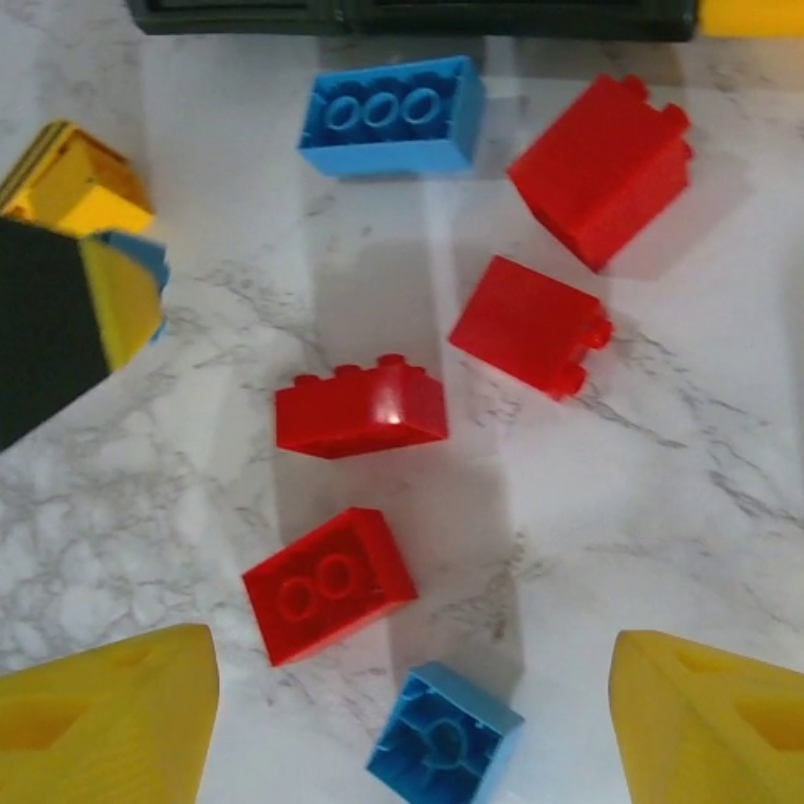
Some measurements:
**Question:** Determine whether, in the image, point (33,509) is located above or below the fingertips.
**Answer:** above

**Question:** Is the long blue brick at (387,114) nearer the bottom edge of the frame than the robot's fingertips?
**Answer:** no

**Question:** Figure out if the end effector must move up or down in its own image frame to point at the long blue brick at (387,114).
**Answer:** up

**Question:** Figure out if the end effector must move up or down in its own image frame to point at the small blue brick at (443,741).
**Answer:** down

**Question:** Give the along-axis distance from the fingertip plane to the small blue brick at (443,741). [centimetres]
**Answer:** 6.1 centimetres

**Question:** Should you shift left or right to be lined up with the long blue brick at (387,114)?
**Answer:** left

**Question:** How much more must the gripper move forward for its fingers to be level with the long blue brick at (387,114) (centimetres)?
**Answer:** 19.0 centimetres

